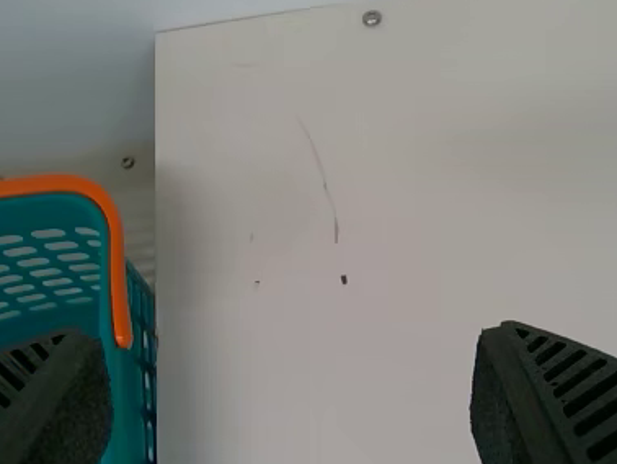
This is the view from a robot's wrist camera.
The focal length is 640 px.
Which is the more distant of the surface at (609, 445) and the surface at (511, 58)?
The surface at (511, 58)
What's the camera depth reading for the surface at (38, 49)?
53.6 centimetres
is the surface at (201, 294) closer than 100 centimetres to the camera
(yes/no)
Yes
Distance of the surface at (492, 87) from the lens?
47.4 centimetres
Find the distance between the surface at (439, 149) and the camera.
46.0 centimetres
